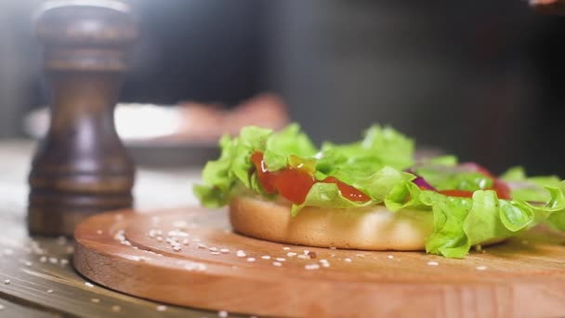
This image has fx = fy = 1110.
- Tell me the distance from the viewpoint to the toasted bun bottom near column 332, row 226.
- 43.1 cm.
